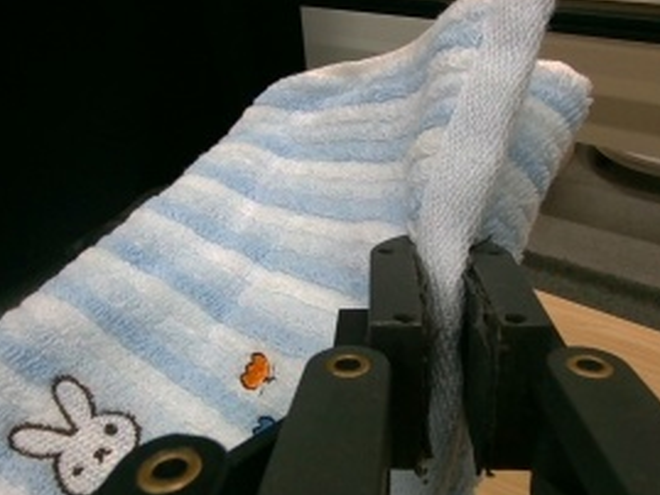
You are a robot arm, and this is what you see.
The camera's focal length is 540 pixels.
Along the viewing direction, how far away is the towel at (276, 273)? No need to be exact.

Roughly 0.14 m from the viewpoint.

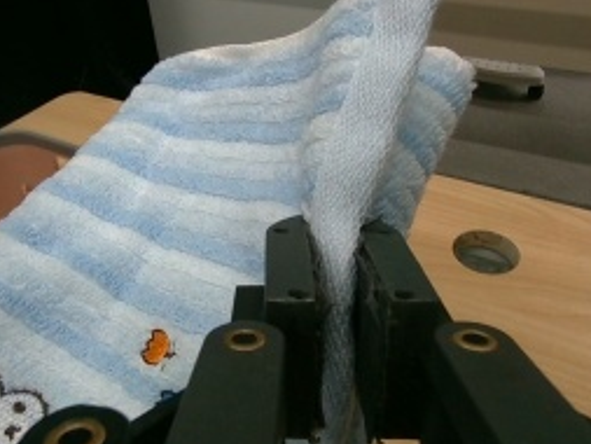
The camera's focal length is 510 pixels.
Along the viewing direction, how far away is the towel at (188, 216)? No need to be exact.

Roughly 0.15 m from the viewpoint.

